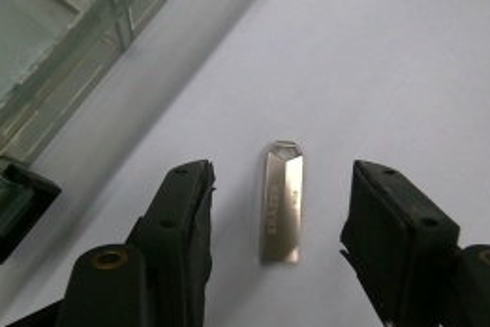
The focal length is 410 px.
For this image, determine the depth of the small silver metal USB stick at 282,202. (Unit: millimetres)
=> 131 mm
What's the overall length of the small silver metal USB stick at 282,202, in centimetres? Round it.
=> 4 cm
